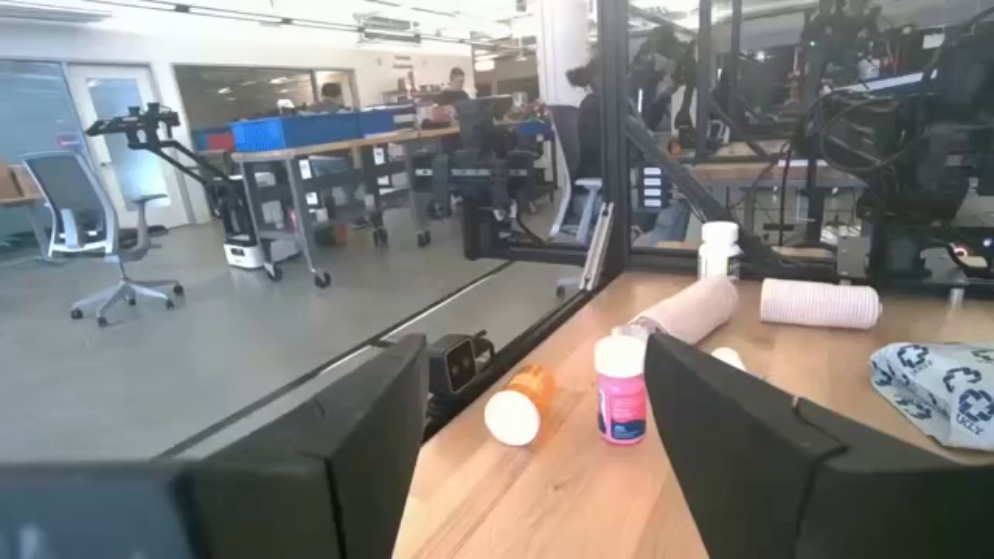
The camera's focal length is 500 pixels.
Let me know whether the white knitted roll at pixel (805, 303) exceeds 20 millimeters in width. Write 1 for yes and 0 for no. 1
